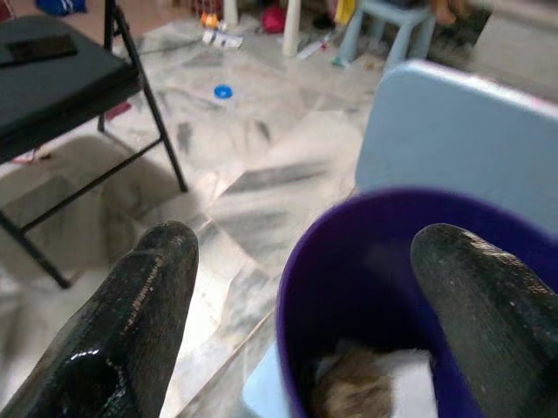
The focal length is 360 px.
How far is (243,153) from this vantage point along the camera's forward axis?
1.198 m

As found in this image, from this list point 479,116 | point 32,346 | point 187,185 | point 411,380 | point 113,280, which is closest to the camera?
point 113,280

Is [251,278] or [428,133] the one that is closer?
[428,133]

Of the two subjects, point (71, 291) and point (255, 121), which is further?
point (255, 121)

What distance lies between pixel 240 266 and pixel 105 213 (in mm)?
422

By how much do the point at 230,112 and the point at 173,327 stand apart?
4.339ft

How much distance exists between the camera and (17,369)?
2.507 ft

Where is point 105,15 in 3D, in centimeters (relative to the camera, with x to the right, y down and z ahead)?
(-39.3, -43.6, 78.9)

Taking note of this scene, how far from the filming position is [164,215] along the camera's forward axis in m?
1.014

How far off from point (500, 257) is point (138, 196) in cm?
108.5

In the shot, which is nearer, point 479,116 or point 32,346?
point 479,116

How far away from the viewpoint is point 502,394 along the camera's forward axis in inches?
2.66

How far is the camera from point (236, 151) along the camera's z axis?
1199 mm

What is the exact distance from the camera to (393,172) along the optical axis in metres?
0.469

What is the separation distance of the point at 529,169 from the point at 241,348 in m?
0.665

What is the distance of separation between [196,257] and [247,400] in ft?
1.503

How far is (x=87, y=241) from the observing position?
0.940 m

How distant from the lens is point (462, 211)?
0.338 meters

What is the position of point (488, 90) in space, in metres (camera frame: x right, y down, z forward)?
(0.215, -0.124, 0.365)

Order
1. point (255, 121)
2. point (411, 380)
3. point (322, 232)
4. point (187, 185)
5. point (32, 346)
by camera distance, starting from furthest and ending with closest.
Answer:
point (255, 121) → point (187, 185) → point (32, 346) → point (411, 380) → point (322, 232)

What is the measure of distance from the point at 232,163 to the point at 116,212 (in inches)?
15.09

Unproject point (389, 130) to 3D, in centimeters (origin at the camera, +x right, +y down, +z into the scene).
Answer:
(13.6, -10.0, 44.4)

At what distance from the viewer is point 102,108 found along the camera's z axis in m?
0.789
